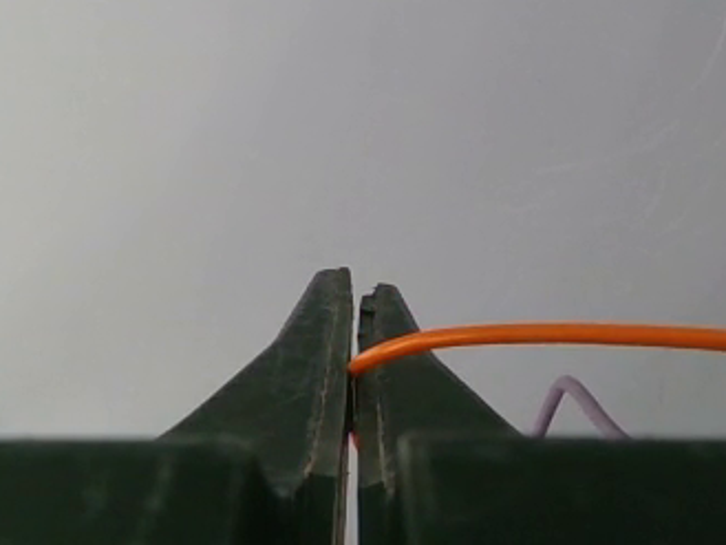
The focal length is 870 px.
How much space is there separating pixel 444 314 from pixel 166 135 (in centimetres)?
27.9

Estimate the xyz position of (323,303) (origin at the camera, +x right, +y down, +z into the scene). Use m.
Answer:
(-0.006, 0.004, 0.132)

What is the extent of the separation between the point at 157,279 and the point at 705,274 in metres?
0.47

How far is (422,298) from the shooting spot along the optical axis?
747mm

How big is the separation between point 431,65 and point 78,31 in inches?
11.38

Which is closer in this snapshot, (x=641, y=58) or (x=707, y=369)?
(x=641, y=58)

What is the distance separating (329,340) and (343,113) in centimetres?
61.1

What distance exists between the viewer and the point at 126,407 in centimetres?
77.0

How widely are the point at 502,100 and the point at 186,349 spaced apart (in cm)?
34.3

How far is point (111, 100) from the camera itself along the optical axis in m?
0.70

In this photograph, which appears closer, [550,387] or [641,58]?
[641,58]

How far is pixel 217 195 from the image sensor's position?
72.4cm

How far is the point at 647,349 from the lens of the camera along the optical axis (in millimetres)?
757

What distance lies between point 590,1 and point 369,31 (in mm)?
182

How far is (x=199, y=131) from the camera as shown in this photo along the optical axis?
71.0 centimetres

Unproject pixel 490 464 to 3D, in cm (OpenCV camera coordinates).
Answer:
(0.5, 0.8, 3.5)

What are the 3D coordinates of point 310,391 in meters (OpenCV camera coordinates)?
(-0.006, 0.013, 0.095)

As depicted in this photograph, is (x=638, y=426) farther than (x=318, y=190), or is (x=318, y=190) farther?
(x=638, y=426)

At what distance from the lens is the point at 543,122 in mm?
710

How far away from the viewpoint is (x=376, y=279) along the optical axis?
74.3 centimetres

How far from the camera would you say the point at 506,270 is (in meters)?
0.74
